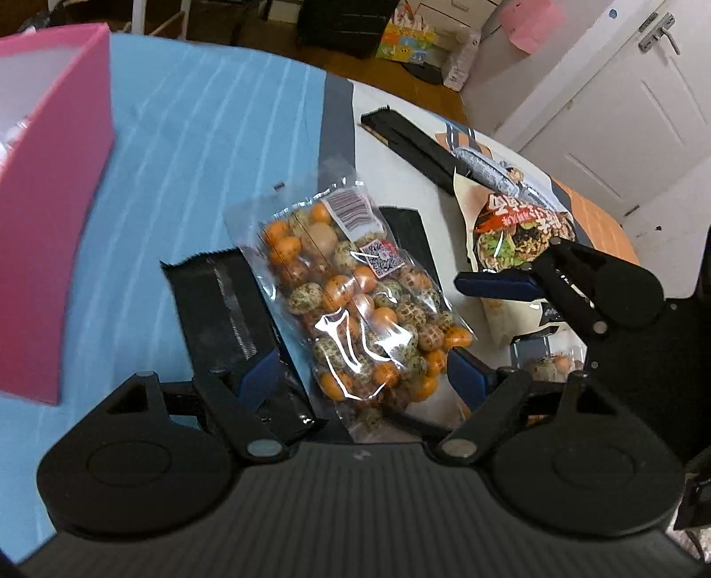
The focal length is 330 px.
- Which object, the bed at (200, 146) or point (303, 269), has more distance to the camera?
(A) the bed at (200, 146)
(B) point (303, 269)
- (A) the bed at (200, 146)
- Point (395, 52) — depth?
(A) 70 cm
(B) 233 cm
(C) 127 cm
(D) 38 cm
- (C) 127 cm
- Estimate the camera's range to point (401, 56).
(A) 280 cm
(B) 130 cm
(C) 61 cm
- (B) 130 cm
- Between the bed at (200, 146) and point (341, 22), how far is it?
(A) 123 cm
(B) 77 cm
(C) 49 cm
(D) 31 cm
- (A) 123 cm
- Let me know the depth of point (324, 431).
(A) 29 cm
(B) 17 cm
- (B) 17 cm
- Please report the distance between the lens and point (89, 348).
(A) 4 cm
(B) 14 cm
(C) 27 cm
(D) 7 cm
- (B) 14 cm
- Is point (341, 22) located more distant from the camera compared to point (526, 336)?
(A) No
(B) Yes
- (B) Yes
